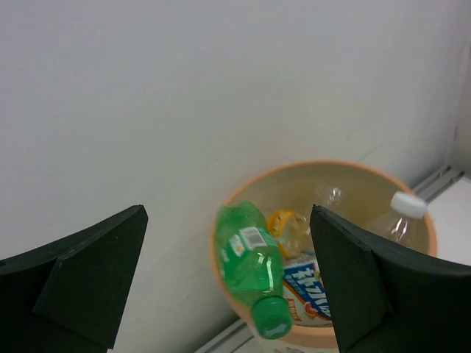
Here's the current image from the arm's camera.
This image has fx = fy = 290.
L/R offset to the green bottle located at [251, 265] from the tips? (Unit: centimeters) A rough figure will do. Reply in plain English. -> Estimate: 2 centimeters to the right.
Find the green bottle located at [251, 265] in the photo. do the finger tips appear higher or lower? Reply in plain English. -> The finger tips are higher in the photo.
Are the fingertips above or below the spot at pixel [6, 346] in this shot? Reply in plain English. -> In the shot, the fingertips are above the spot at pixel [6, 346].
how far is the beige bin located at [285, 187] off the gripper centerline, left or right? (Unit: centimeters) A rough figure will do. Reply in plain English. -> It comes to 8 centimeters to the right.
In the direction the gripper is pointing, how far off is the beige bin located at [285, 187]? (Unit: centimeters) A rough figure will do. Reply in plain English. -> Looks like 18 centimeters.
